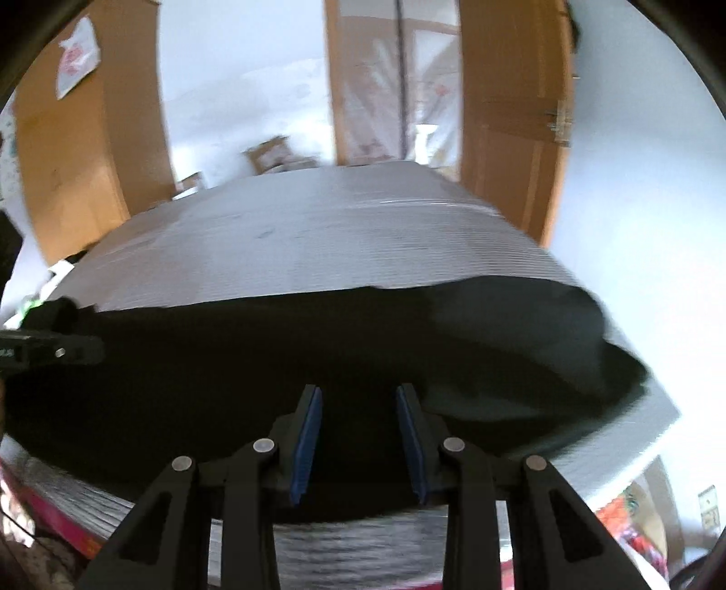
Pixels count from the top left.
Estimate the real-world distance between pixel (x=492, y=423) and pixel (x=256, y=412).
11.7 cm.
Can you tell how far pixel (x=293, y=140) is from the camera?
125.1 cm.
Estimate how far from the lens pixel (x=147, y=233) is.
41.5 cm.
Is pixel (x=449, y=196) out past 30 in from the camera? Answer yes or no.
No.
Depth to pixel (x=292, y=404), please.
13.2 cm.
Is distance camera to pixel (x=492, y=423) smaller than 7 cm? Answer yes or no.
No.
